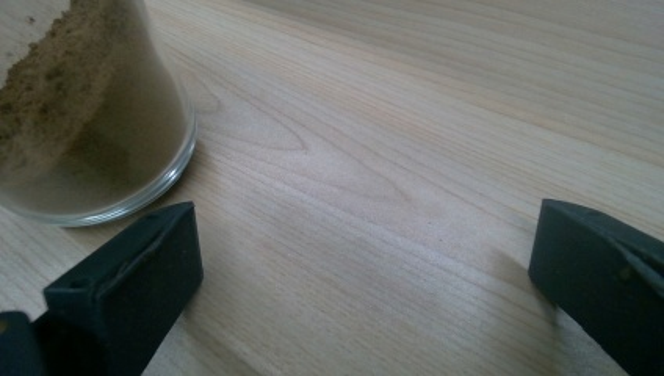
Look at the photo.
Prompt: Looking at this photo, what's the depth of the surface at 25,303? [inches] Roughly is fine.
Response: 4in

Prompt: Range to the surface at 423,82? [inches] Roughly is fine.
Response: 7in

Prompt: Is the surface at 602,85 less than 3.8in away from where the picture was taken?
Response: no

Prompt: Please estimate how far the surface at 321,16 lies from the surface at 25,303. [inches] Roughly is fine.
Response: 8in

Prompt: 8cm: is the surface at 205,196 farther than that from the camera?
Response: yes

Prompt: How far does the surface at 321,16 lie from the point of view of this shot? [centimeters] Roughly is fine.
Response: 21cm

